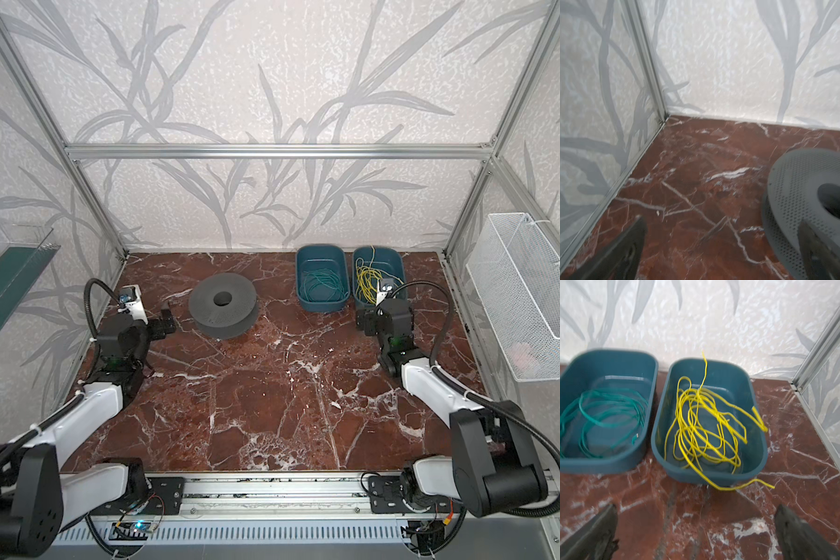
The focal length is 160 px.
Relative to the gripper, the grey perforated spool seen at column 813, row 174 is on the right.
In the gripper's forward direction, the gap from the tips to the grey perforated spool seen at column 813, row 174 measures 6 inches.
